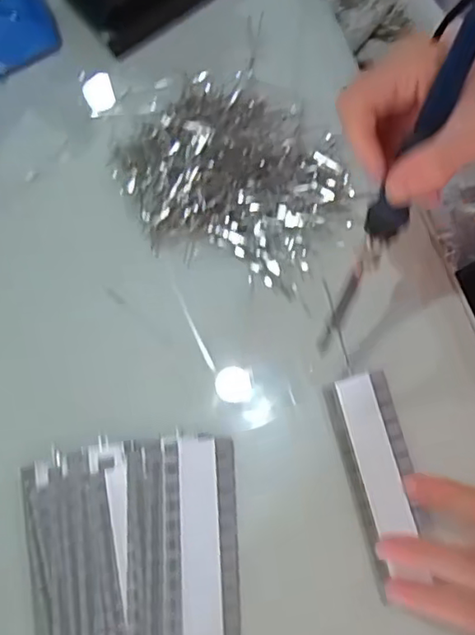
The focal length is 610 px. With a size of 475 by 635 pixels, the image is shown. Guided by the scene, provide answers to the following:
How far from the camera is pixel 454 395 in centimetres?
35.2

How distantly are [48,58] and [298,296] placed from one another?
0.26m

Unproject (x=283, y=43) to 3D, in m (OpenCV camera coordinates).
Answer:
(0.038, -0.205, 0.465)

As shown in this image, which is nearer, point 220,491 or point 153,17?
point 220,491

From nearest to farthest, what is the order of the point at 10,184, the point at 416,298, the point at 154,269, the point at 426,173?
the point at 426,173 < the point at 416,298 < the point at 154,269 < the point at 10,184

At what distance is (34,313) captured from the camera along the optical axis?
1.376 feet

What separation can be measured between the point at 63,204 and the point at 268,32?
0.20 meters

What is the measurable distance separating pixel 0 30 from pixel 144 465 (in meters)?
0.32

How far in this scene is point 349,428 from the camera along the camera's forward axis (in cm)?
35.5

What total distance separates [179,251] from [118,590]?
207 mm

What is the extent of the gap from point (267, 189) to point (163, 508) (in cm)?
21.3

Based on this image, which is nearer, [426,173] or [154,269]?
[426,173]

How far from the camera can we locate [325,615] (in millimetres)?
343

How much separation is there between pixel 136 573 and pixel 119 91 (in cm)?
32.6

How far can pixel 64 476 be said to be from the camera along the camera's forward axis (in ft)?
1.23

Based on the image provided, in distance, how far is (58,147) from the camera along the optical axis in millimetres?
458

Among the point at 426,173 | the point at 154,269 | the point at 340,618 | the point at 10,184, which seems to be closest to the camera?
the point at 426,173

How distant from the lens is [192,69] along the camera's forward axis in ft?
1.52

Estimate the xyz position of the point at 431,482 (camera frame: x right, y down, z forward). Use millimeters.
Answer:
(99, 83, 294)

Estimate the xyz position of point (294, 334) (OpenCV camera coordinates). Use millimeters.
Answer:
(39, 11, 391)

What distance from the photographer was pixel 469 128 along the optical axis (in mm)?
292

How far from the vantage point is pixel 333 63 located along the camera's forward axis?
1.486ft

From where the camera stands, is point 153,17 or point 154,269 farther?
point 153,17
